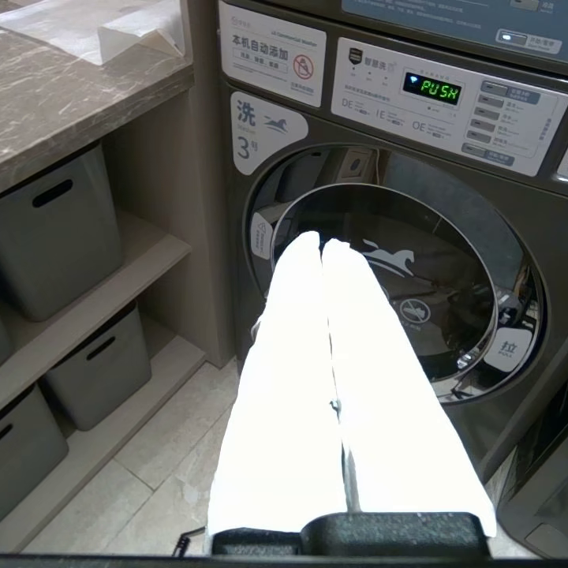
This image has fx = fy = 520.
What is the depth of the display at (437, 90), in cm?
62.9
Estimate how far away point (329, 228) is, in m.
0.868
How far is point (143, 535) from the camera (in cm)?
115.7
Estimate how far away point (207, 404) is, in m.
1.364
